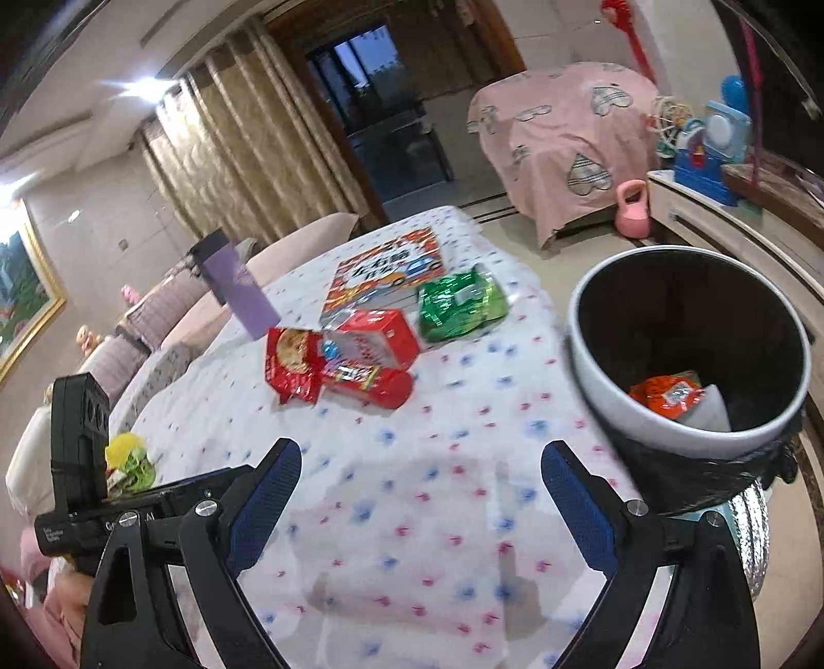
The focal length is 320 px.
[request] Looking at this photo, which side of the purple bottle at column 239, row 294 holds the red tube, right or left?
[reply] Right
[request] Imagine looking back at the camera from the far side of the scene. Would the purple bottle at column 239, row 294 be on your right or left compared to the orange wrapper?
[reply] Right
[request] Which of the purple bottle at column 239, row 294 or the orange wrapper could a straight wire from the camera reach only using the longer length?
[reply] The purple bottle
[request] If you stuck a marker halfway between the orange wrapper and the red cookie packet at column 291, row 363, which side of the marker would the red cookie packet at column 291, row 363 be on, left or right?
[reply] Left
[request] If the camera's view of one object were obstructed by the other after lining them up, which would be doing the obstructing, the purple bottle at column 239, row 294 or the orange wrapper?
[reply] The orange wrapper
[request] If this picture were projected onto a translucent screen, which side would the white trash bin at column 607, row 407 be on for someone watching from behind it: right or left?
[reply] Left
